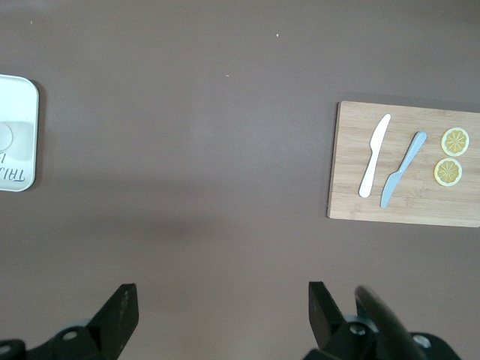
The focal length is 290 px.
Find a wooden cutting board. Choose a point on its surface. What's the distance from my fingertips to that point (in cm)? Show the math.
Where the fingertips would meet: at (222, 286), depth ≈ 16.4 cm
Wooden cutting board: at (418, 202), depth ≈ 59.4 cm
Forward = object depth - fingertip depth = 59.4 - 16.4 = 43.0 cm
Right of the fingertips ≈ 37.6 cm
Down from the fingertips ≈ -1.7 cm
Straight-line distance = √(forward² + right² + down²) = √(43.0² + 37.6² + (-1.7)²) = 57.1 cm
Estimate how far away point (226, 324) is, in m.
0.62
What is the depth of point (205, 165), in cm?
58.5
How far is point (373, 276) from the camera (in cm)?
62.1
